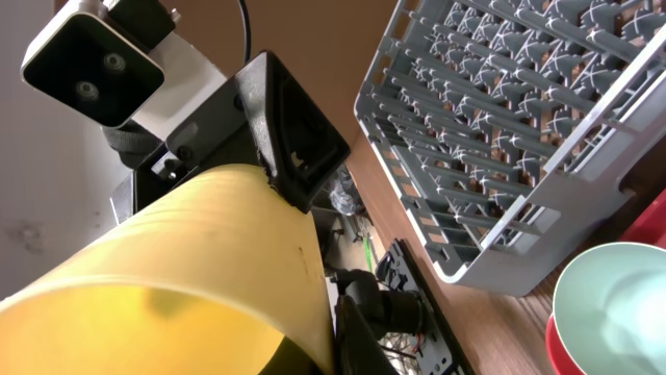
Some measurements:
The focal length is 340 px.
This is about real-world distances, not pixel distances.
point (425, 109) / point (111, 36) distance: 50.4 centimeters
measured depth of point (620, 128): 26.9 centimeters
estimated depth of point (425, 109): 57.2 centimeters
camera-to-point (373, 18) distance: 78.3 centimeters
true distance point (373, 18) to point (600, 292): 70.0 centimeters
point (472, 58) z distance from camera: 51.1 centimeters
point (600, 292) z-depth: 30.4 centimeters
